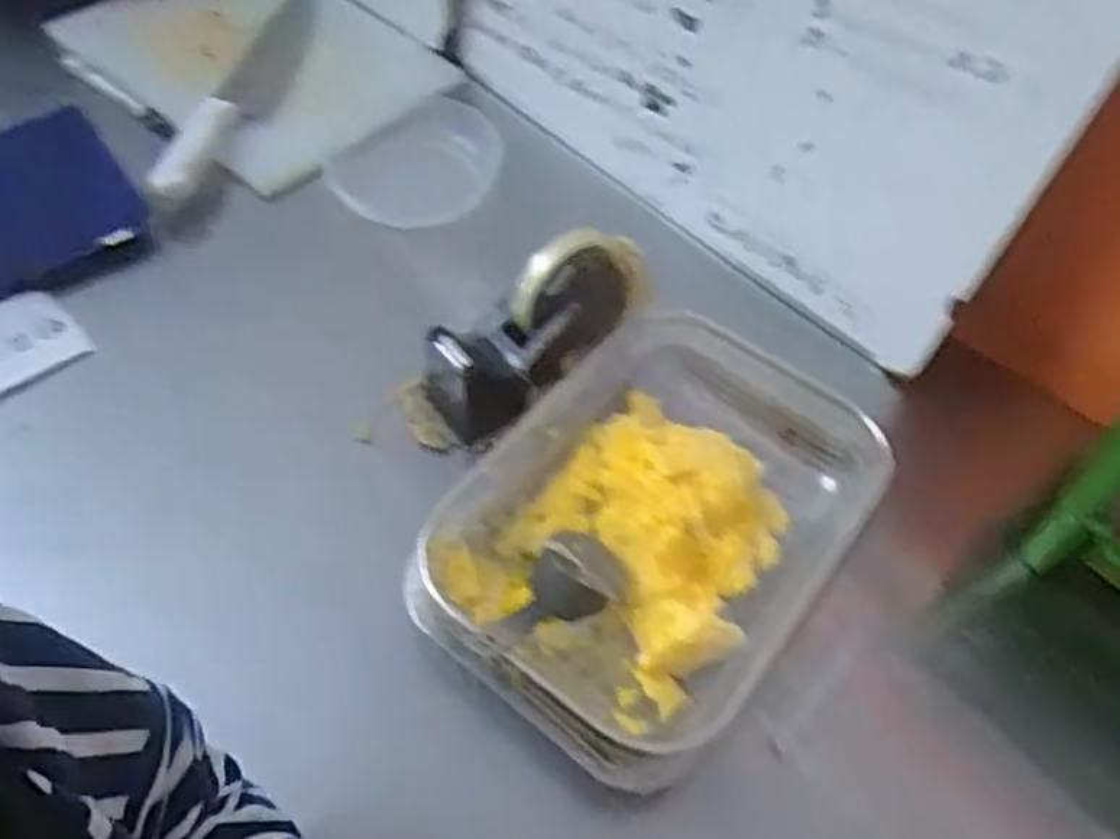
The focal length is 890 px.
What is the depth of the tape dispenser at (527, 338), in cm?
65.0
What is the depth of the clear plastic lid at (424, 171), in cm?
82.7
